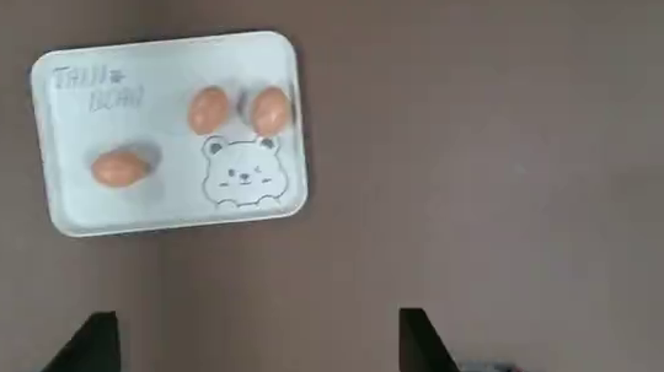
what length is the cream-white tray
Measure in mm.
roughly 316 mm

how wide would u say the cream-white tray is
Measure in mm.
roughly 223 mm

